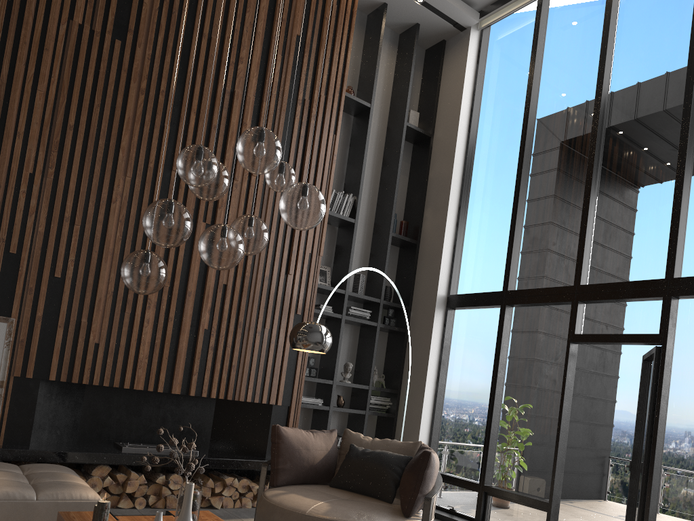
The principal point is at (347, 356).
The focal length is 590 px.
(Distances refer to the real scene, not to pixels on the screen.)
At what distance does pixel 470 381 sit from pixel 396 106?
137 inches

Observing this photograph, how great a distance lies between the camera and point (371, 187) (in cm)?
725

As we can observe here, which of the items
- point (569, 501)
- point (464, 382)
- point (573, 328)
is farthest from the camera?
point (569, 501)

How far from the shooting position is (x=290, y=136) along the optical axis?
19.8ft

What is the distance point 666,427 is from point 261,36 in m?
5.15

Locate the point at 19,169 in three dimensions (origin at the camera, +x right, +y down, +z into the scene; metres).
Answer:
(-2.58, -1.47, 4.67)

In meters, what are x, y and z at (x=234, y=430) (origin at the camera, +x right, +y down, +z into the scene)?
(-1.15, 0.75, 6.08)

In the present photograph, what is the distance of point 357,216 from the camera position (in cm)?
673

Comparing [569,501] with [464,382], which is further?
[569,501]

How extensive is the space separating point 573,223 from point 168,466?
448 centimetres

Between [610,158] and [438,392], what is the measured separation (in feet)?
9.82

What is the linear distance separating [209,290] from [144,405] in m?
1.29

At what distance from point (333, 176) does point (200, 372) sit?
2.52 meters

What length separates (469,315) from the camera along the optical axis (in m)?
6.81

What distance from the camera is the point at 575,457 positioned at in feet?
31.3

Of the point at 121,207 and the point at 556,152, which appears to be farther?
the point at 556,152

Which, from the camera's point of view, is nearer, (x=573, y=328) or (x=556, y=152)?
(x=573, y=328)

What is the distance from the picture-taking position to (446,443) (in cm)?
682

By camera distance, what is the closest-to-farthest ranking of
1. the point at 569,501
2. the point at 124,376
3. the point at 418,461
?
1. the point at 418,461
2. the point at 124,376
3. the point at 569,501

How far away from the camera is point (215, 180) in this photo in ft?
10.8

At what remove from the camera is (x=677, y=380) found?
483 cm

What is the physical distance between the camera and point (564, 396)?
218 inches

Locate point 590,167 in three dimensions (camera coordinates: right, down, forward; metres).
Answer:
(2.32, -1.81, 5.66)
